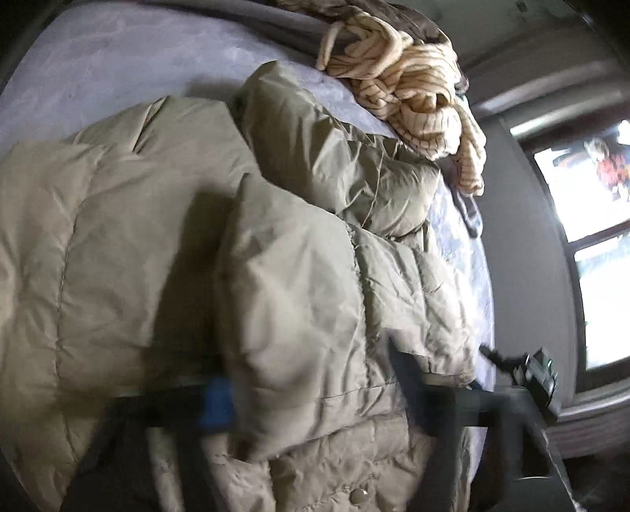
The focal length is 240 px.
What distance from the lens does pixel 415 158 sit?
242mm

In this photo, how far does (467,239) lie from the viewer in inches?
20.05

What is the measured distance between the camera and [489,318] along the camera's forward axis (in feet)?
1.632

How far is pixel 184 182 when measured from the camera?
11.1 cm

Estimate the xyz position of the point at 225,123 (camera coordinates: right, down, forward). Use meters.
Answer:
(-0.061, -0.099, 0.137)

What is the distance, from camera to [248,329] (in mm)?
94

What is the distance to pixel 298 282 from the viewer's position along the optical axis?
4.60 inches

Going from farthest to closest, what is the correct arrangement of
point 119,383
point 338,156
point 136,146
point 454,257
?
point 454,257, point 338,156, point 136,146, point 119,383

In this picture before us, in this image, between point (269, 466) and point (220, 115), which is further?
point (220, 115)

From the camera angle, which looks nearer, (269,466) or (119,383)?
(119,383)

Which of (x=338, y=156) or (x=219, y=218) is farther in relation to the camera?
(x=338, y=156)

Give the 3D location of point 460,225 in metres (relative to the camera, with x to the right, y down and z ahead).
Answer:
(0.339, -0.101, 0.494)

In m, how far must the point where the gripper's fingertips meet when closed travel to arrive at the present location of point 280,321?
0.033

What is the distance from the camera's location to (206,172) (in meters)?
0.122

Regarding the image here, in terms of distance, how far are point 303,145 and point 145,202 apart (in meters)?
0.111

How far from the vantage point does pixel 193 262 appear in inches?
4.25

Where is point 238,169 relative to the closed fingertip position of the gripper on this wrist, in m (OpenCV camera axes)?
(-0.048, -0.098, 0.009)

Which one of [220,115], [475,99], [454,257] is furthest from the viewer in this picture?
[475,99]

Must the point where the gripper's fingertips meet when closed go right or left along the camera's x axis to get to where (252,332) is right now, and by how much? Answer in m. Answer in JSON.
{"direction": "left", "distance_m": 0.025}

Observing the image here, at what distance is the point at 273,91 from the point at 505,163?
1.318 metres

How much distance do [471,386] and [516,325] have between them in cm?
79.0

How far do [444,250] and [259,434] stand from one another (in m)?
0.399

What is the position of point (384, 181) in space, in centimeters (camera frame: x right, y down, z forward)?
(6.5, -8.3, 21.5)

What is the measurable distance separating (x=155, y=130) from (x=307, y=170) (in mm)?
107

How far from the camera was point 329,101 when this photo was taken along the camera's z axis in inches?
12.26

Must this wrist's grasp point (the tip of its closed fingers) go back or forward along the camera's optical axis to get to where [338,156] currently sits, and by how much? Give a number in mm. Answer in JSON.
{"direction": "forward", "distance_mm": 44}

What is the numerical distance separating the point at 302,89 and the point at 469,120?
1.716 feet
